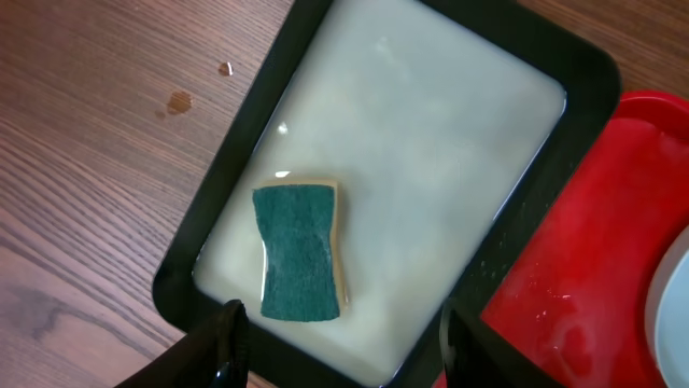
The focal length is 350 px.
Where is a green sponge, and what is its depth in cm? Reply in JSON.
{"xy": [295, 205], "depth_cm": 22.1}
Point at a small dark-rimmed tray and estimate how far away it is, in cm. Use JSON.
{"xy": [579, 66], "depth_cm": 20.4}
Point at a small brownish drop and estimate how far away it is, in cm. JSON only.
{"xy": [180, 98], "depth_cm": 25.1}
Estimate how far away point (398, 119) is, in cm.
23.9
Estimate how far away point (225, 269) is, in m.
0.257
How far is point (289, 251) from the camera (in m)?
0.225
